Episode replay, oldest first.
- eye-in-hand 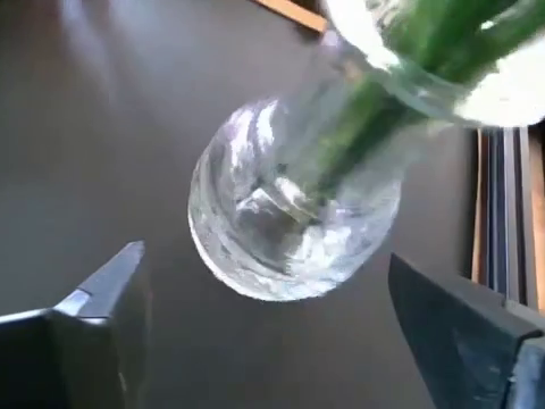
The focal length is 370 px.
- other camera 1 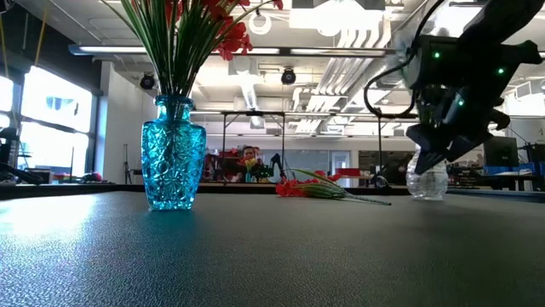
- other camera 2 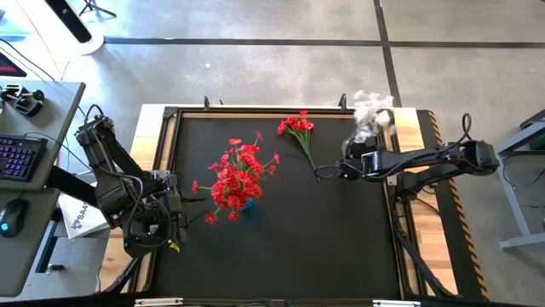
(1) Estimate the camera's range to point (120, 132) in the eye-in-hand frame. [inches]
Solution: 7.4
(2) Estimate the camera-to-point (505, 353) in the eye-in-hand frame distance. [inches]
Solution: 2.5
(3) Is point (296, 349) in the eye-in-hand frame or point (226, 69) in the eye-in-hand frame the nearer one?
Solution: point (296, 349) in the eye-in-hand frame
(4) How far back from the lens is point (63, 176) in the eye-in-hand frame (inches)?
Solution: 6.7
